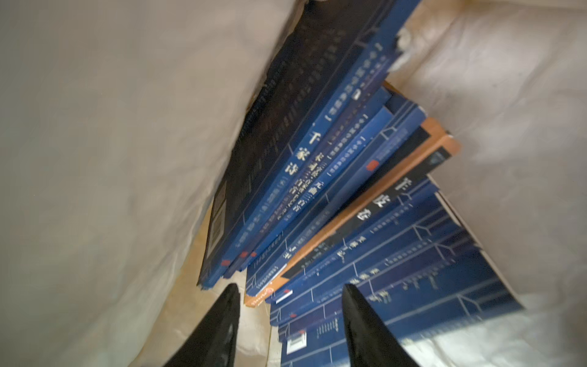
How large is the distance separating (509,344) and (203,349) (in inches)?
6.33

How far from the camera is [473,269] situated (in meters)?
0.106

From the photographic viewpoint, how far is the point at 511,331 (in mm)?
114

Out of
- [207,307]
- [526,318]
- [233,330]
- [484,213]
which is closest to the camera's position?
[233,330]

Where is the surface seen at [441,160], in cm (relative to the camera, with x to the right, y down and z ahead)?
(8.1, -1.0, 11.0)

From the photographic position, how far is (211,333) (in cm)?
6.9

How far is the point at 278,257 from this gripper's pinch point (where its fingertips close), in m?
0.071

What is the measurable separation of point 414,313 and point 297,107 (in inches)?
5.45

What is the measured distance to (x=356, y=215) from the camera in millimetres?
134

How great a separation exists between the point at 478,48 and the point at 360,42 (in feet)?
0.430

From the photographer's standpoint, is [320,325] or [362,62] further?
[320,325]

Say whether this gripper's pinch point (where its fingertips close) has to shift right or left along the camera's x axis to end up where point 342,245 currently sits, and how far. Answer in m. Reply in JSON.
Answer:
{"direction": "right", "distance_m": 0.039}

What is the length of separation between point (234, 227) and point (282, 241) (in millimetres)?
40

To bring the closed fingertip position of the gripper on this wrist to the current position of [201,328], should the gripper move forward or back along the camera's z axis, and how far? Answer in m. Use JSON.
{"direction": "back", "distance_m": 0.026}

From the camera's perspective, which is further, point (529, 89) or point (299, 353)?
point (299, 353)

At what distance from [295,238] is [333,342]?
0.074 meters

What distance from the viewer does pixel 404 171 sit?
0.116 m

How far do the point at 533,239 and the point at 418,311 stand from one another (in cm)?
7.5

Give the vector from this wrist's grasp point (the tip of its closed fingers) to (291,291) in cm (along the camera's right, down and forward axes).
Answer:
(-0.1, 4.8, 9.9)

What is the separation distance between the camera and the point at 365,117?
0.395 feet

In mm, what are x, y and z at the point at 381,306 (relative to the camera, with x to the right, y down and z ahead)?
(58, 76, 133)

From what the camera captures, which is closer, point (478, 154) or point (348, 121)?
point (348, 121)

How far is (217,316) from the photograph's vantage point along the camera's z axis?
75 mm

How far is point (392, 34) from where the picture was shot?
0.296 feet

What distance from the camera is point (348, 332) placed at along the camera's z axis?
0.307 feet

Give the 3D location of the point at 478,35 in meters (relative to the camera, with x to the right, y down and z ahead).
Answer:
(0.148, -0.106, 0.161)

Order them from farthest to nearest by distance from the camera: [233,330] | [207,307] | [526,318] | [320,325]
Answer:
[207,307] → [320,325] → [526,318] → [233,330]
